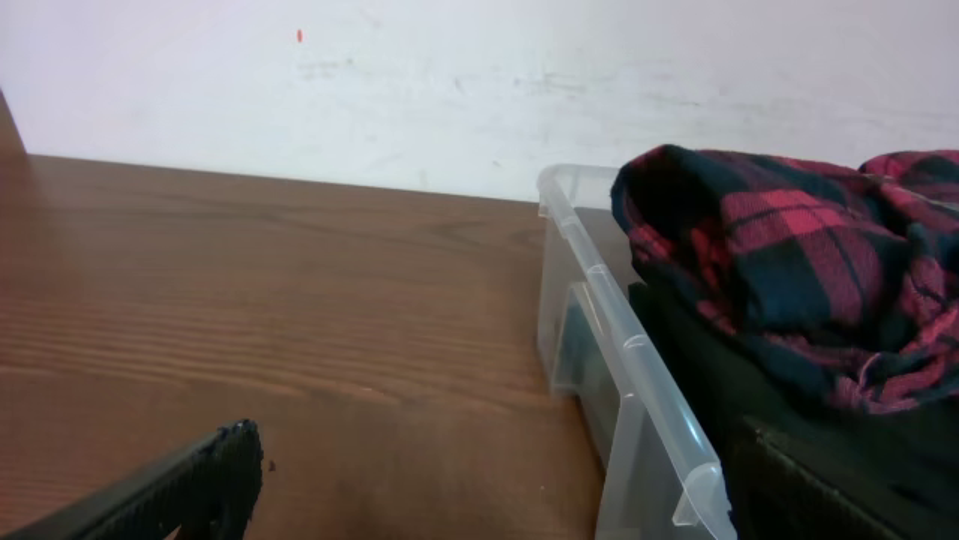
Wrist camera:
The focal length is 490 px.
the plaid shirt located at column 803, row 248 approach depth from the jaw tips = 104 millimetres
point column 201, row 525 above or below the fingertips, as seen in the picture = Below
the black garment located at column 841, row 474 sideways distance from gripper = Right 52 millimetres
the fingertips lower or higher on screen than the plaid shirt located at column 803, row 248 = Lower
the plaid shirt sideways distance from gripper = Right 127 millimetres
